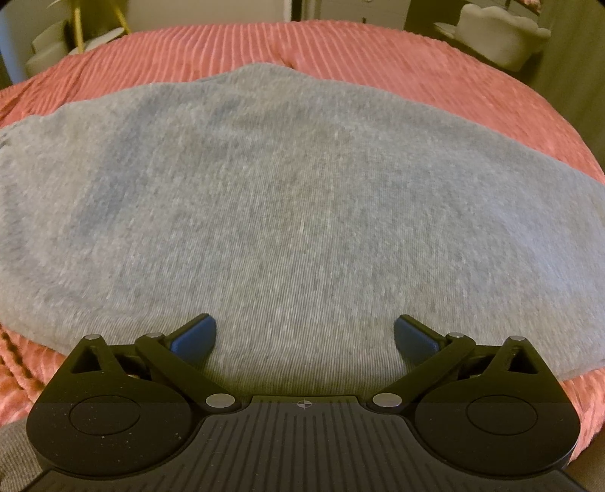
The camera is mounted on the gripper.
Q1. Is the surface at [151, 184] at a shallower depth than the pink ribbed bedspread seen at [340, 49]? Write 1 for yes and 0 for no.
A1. 1

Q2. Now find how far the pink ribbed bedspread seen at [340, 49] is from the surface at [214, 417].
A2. about 15.6 inches

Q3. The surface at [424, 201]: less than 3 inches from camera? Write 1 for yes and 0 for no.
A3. 0

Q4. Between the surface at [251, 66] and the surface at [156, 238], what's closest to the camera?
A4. the surface at [156, 238]

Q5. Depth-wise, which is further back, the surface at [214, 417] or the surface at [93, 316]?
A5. the surface at [93, 316]

